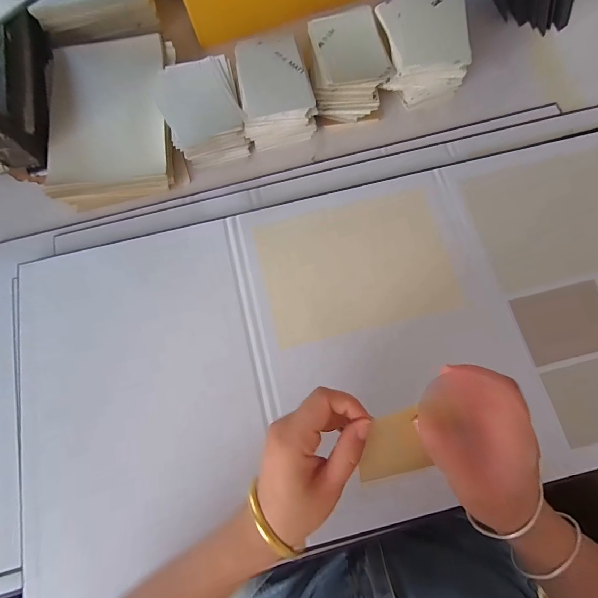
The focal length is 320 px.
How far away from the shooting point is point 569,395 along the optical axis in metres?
0.392

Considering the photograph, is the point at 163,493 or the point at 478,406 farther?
the point at 163,493

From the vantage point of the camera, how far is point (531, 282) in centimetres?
53.8

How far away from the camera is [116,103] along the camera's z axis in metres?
0.454

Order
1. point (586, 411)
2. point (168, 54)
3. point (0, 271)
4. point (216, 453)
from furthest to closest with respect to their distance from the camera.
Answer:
1. point (216, 453)
2. point (168, 54)
3. point (0, 271)
4. point (586, 411)

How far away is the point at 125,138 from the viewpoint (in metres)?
0.442

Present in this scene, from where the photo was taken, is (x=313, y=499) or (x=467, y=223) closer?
(x=313, y=499)

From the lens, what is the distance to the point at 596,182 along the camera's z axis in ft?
1.429

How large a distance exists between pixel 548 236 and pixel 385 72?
1.153ft

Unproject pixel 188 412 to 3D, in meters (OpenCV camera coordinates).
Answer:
(-0.188, 0.192, 0.553)

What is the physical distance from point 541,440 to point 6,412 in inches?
24.18

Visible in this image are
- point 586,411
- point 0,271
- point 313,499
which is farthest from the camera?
point 0,271

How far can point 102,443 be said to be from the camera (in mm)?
423

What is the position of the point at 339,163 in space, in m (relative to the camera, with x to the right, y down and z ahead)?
(0.057, -0.193, 0.458)

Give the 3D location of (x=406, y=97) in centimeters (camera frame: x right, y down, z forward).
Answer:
(15.6, -29.2, 46.3)

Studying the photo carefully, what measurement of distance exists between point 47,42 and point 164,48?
0.601 ft

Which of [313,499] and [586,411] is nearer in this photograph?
[313,499]

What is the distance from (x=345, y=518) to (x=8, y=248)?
1.759 feet

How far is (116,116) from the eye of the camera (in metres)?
0.450

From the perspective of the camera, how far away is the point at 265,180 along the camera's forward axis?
0.451 m

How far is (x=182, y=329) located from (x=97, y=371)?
0.160m

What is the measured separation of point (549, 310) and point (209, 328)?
588 mm

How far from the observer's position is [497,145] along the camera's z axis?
1.451 feet
